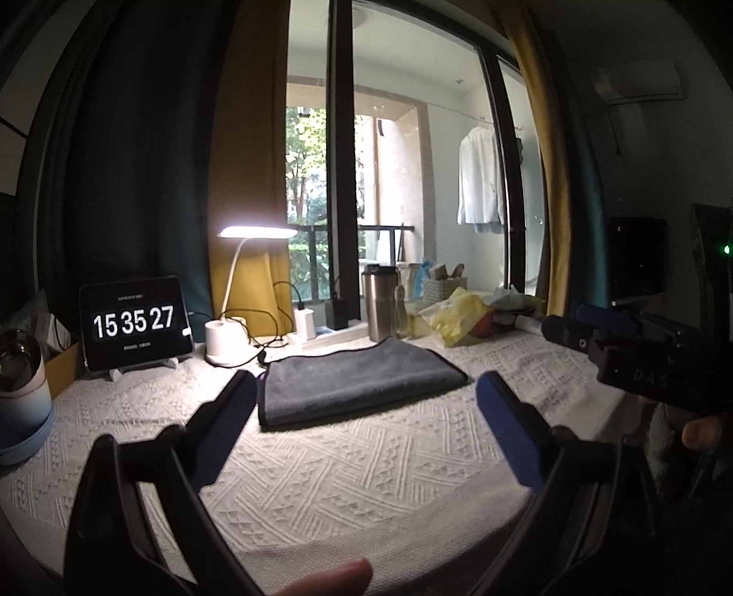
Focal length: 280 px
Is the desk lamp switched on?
Yes, it's lit.
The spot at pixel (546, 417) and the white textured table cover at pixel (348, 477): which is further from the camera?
the spot at pixel (546, 417)
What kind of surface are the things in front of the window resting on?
They are on a table covered with a white, textured cloth.
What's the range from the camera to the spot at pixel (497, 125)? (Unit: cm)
roughly 105.8cm
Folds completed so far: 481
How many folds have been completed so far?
481 folds have been completed so far.
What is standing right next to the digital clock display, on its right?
A white desk lamp
